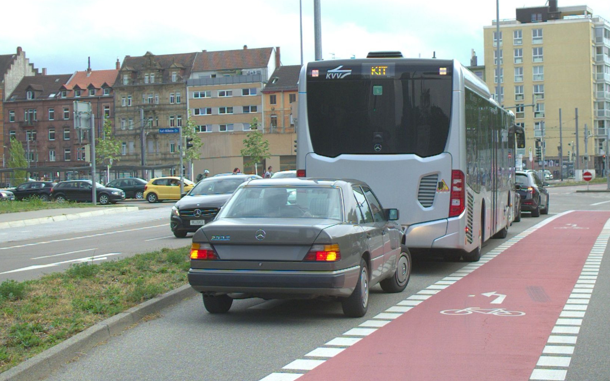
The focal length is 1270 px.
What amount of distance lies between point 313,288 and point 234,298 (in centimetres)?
140

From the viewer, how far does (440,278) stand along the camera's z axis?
18256 mm

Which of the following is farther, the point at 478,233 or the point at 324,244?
the point at 478,233

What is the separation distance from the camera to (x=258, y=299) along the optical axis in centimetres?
1321

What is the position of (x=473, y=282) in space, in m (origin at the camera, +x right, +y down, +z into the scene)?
(2.32, 1.27, 17.47)

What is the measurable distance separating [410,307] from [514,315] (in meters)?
1.35

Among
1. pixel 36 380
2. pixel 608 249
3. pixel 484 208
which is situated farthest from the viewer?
pixel 608 249

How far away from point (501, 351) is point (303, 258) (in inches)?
90.5

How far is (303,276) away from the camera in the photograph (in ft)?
40.1

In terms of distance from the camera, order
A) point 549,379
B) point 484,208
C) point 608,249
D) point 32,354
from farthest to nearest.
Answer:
point 608,249
point 484,208
point 32,354
point 549,379

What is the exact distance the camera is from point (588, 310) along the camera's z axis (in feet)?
46.2

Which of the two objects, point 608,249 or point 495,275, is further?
point 608,249

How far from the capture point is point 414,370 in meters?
9.77

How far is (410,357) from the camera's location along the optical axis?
10561 mm

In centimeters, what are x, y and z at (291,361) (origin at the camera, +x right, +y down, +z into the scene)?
(-11, 137, 1022)

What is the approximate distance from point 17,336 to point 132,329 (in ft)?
4.31

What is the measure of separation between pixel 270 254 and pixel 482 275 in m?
7.28

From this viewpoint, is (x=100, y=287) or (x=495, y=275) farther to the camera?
(x=495, y=275)

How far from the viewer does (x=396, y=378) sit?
9372 mm

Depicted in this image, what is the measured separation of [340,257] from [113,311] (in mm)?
2421

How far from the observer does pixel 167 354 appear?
34.6 ft

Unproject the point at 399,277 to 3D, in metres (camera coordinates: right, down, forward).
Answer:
(1.13, 1.03, 15.08)

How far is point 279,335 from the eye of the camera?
1183cm
